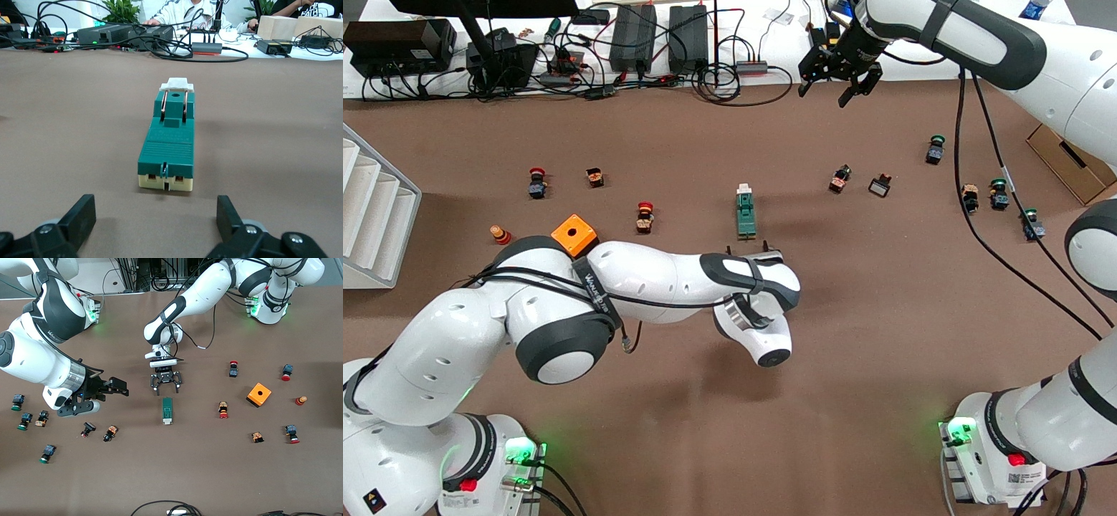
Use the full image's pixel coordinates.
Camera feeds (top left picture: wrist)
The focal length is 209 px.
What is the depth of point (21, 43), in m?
0.665
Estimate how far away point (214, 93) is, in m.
0.358
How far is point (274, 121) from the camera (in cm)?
27.3
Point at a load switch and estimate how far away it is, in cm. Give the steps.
Position in the image: (167, 144)
Edge pixels: (146, 133), (194, 134)
Span in the image = sqrt((194 - 146)^2 + (134 - 133)^2) = 48 px
Actual span ≈ 4.3 cm
Distance from the camera = focal length * actual span / span in the image = 209 * 4.3 / 48 = 18.7 cm
